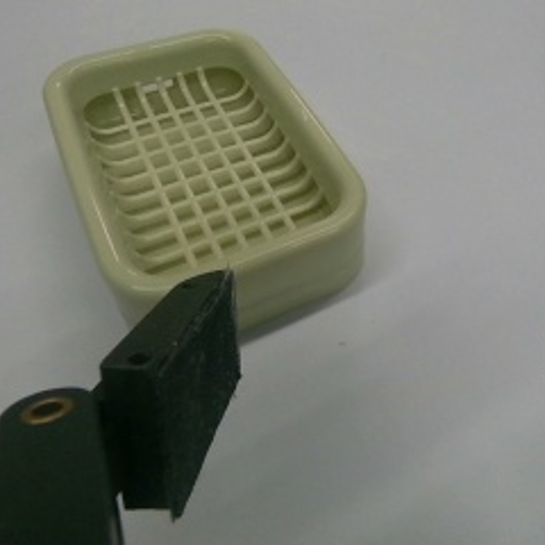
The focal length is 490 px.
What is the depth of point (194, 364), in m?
0.08
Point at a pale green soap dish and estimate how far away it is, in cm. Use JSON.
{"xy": [214, 180], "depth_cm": 18.1}
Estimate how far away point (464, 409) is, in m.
0.15
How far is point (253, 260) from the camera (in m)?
0.14
